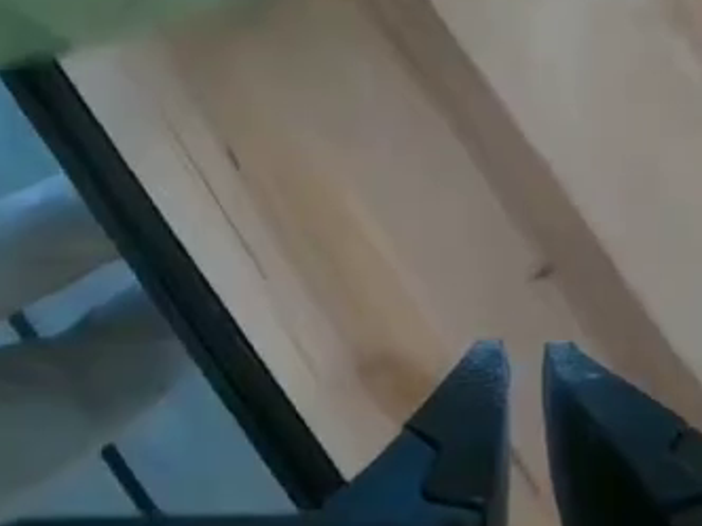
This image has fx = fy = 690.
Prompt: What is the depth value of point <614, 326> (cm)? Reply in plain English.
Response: From the viewpoint of this photo, point <614, 326> is 13.0 cm away.

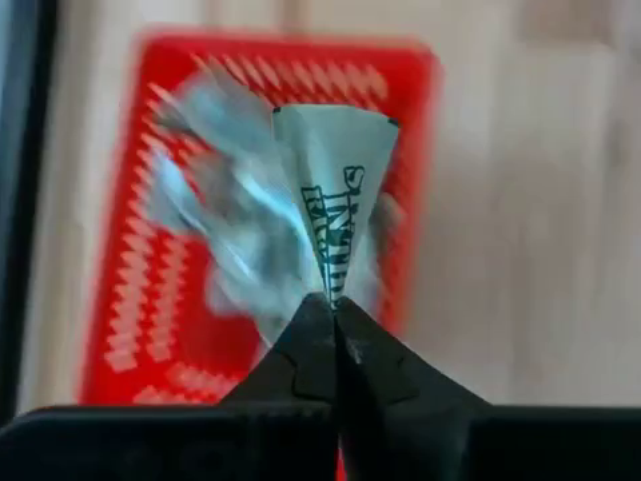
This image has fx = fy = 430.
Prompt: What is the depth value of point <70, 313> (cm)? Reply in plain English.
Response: From the viewpoint of this photo, point <70, 313> is 22.4 cm away.

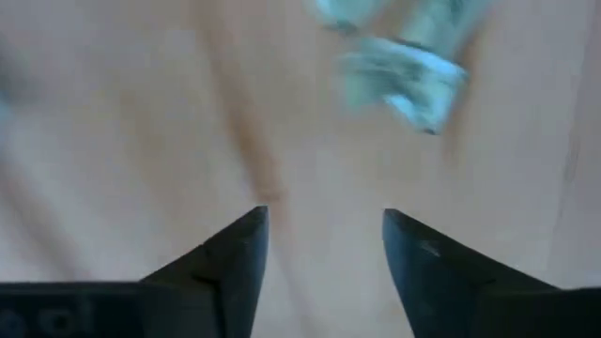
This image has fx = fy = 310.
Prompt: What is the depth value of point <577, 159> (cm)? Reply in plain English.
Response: From the viewpoint of this photo, point <577, 159> is 17.6 cm away.

